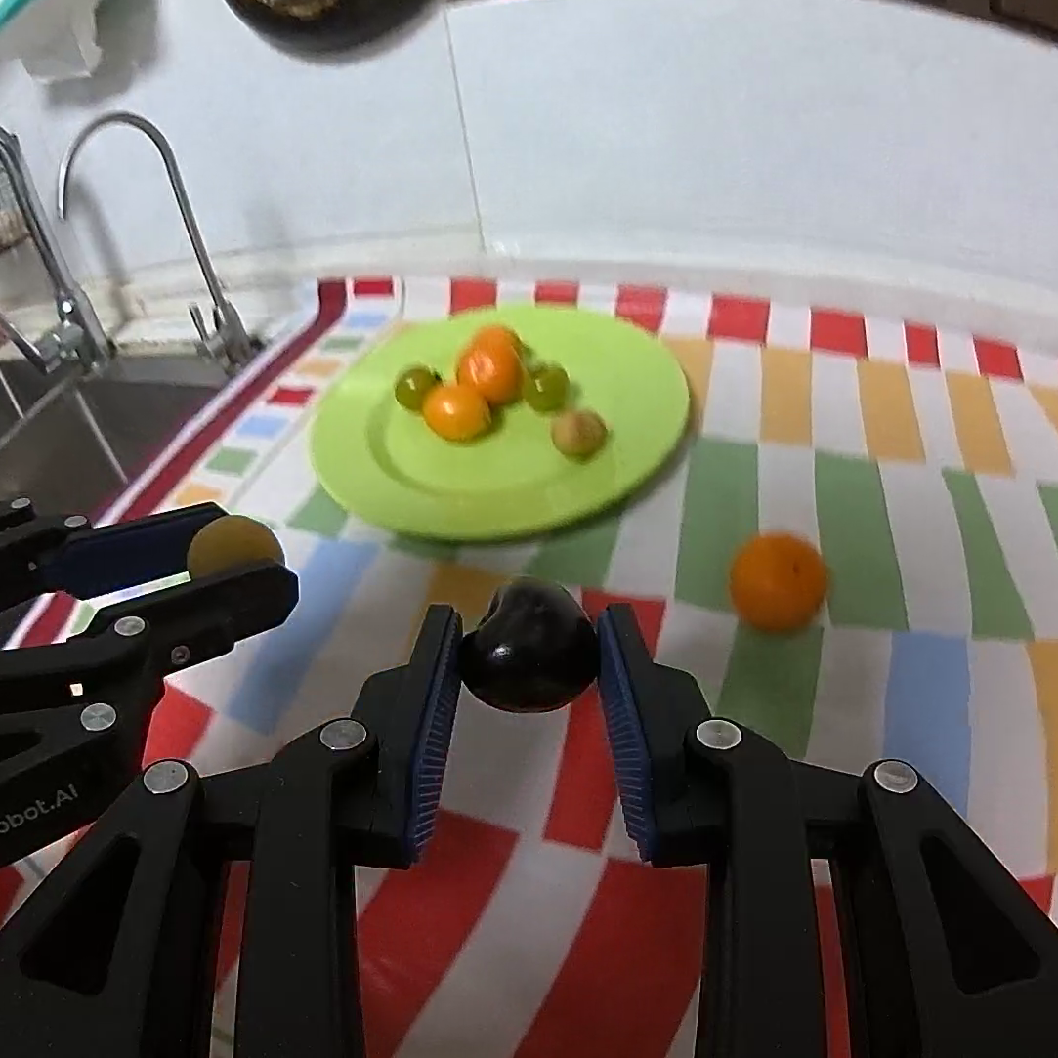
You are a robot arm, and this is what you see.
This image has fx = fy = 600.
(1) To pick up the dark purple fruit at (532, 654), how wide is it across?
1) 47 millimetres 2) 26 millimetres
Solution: 2
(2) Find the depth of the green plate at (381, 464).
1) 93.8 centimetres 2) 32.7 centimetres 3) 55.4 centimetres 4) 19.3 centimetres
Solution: 2
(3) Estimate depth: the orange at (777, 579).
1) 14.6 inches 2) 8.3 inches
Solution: 2
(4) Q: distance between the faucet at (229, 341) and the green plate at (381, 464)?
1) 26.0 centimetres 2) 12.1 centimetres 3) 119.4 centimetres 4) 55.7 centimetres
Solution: 1
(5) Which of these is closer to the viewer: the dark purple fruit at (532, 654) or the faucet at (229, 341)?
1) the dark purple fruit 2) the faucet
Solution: 1
